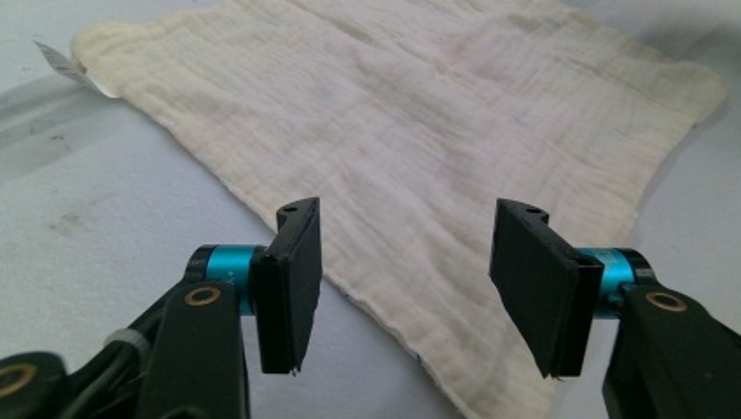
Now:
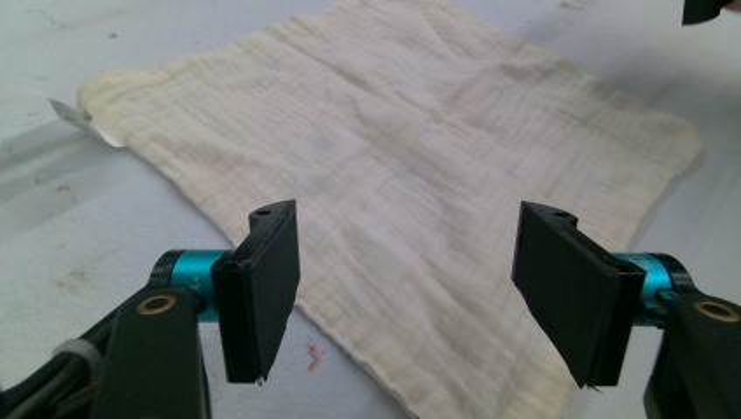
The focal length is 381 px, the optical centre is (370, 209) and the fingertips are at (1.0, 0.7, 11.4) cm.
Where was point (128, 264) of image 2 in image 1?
[121, 209]
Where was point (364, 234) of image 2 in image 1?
[363, 179]
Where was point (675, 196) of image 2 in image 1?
[697, 143]
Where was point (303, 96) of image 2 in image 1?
[302, 49]
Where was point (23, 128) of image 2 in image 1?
[19, 82]
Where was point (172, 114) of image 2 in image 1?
[167, 66]
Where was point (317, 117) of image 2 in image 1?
[316, 69]
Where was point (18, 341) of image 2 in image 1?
[10, 279]
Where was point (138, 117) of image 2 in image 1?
[133, 68]
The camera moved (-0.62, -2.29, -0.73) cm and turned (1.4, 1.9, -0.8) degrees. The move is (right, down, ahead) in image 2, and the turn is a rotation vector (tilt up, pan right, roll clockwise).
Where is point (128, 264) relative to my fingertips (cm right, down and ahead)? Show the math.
Match in image 1: (121, 209)
Lens distortion: small
Corrected for the turn = (121, 209) rotated by (-1.4, -1.9, 0.8) degrees = (102, 215)
Parallax in y = 215 - 264 = -49 px
Pixels from centre = 215 - 209 = 6 px
Depth = (focal length * move down - pixels from centre * move ahead) / parallax = (381 * (-2.29) - 6 * (-0.73)) / (-49) = (-872.49 - (-4.38)) / (-49) = -868.11 / (-49) = 17.7 cm
Right of the camera ≈ -11.4 cm
Down from the camera ≈ 2.6 cm
Offset = (right, down, depth) - fingertips = (-11.4, 2.6, 17.7) - (1.0, 0.7, 11.4) = (-12.4, 1.9, 6.3) cm
Between the fingers? no
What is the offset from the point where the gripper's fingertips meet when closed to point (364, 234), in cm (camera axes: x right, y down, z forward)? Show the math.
Match in image 1: (363, 179)
Lens distortion: small
Corrected for the turn = (363, 179) rotated by (-1.4, -1.9, 0.8) degrees = (351, 188)
Parallax in y = 188 - 234 = -46 px
Pixels from centre = 188 - 209 = -21 px
Depth = (focal length * move down - pixels from centre * move ahead) / parallax = (381 * (-2.29) - (-21) * (-0.73)) / (-46) = (-872.49 - 15.33) / (-46) = -887.82 / (-46) = 19.3 cm
Right of the camera = (x - centre x) * depth / focal length = (364 - 370) * 19.3 / 381 = -0.3 cm
Down from the camera = (y - centre y) * depth / focal length = (234 - 209) * 19.3 / 381 = 1.3 cm
Offset = (right, down, depth) - fingertips = (-0.3, 1.3, 19.3) - (1.0, 0.7, 11.4) = (-1.3, 0.6, 7.9) cm
Between the fingers? no
